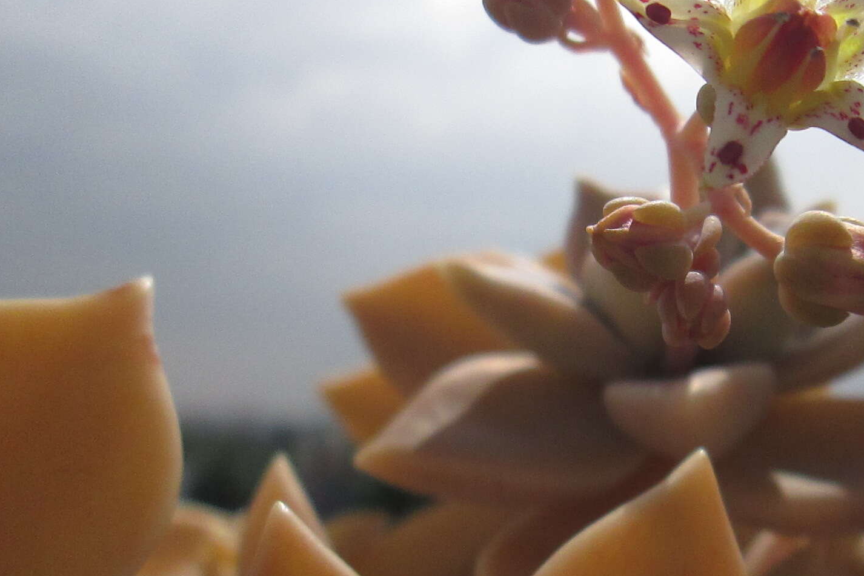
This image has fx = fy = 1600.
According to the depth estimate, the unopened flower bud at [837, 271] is 8.0cm from the camera.
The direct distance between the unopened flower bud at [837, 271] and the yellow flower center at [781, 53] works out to 1.1cm.
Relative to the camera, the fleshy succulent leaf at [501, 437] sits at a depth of 11.0cm.
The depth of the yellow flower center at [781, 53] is 8.1cm.
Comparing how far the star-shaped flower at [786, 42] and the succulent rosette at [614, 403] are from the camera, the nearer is the star-shaped flower.
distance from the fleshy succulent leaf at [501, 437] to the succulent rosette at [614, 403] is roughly 0.8cm
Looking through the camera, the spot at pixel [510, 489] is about 10.7cm away.
